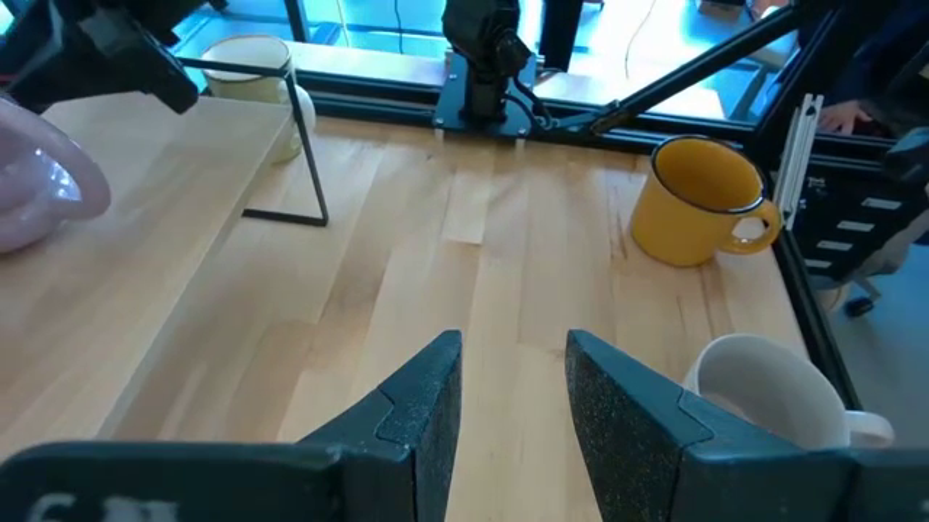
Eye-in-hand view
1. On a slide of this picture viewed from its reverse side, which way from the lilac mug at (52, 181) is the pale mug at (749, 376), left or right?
Left
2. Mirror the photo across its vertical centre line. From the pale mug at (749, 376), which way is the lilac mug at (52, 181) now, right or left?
Right
